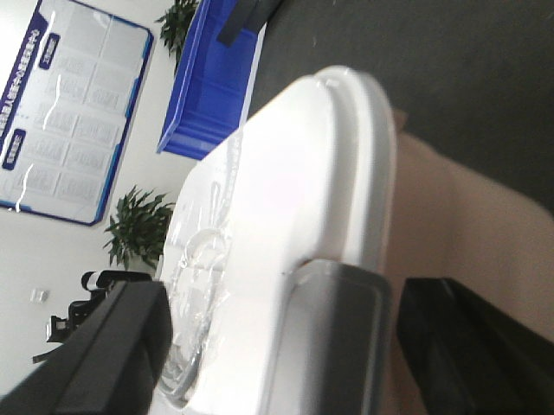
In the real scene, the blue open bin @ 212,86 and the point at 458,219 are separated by 80 cm, point to point.
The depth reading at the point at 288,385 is 11 cm.
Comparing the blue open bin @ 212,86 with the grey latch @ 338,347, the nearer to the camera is the grey latch.
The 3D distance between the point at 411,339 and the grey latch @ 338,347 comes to 2 cm.
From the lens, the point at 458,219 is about 15 cm away.
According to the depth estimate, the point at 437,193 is 14 cm from the camera.
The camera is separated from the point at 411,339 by 10 cm.
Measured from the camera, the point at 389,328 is 11 cm away.
